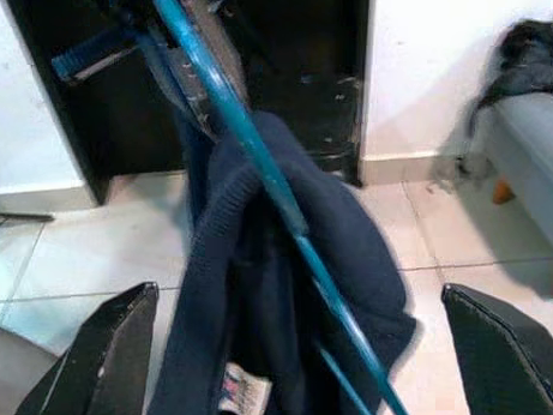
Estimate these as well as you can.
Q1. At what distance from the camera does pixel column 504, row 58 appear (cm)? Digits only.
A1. 116.6

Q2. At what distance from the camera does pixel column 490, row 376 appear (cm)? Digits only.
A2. 9.0

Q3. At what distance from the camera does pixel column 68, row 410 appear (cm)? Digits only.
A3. 7.0

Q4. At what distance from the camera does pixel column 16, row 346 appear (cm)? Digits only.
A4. 41.6

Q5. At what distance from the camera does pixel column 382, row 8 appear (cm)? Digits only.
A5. 112.5

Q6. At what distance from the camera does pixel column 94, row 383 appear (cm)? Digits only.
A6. 7.4

